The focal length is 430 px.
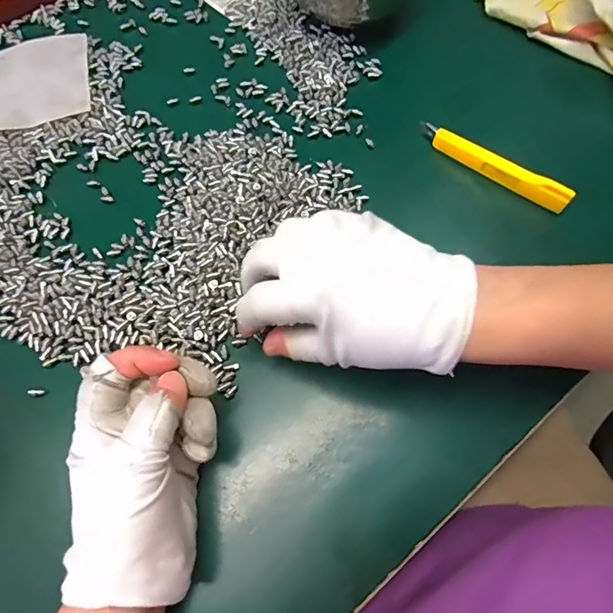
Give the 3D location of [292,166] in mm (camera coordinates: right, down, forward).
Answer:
(-11, -113, 351)

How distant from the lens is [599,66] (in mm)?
388

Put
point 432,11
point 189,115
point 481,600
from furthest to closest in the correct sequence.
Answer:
point 432,11 > point 189,115 > point 481,600

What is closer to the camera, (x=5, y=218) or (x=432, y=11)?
(x=5, y=218)

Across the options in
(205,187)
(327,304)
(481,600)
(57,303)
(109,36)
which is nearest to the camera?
(327,304)

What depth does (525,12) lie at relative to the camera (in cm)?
40.2

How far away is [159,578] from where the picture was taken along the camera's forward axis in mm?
201

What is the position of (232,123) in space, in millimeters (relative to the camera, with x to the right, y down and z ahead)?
(-64, -157, 372)

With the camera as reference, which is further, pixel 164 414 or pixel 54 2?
pixel 54 2

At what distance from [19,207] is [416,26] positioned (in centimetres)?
43.9

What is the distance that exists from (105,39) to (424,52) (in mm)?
337

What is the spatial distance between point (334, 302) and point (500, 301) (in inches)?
3.31

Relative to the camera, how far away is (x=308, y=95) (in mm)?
379

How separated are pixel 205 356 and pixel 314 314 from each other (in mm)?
106

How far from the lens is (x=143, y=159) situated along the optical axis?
0.360 meters

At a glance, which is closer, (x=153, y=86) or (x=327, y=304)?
(x=327, y=304)

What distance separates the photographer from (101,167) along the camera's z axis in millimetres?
359

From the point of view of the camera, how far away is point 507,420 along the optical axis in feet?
0.903

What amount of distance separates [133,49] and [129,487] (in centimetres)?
39.6

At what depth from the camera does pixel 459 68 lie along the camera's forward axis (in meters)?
0.477

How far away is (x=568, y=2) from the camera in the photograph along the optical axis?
1.325 ft

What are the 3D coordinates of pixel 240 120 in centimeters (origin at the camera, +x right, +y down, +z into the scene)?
(-5.7, -16.1, 37.3)

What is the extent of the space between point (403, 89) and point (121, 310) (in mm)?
435
